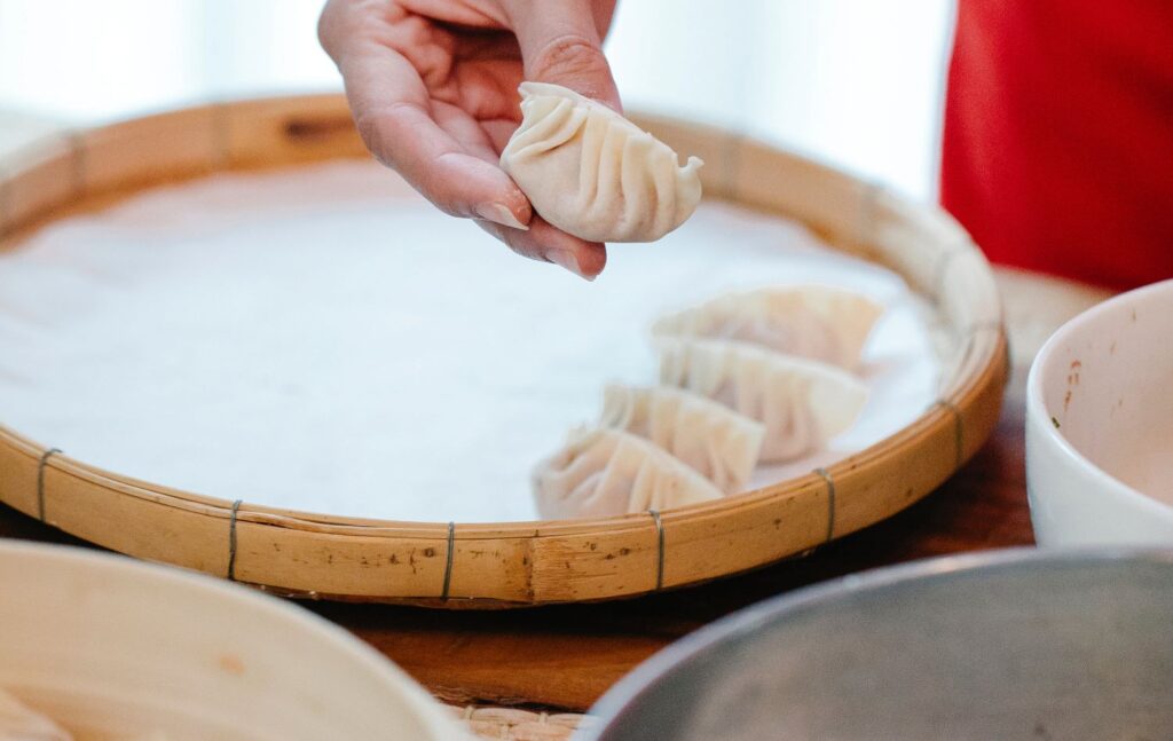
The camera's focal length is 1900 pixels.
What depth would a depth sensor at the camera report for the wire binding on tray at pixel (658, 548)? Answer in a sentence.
The wire binding on tray at pixel (658, 548) lies at roughly 0.537 metres from the camera.
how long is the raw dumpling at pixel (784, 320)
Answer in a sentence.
In the real world, the longest dimension of the raw dumpling at pixel (784, 320) is about 0.085 metres.
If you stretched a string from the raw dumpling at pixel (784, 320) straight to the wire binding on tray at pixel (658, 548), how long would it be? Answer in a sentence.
The distance of the raw dumpling at pixel (784, 320) from the wire binding on tray at pixel (658, 548) is about 0.229 metres.
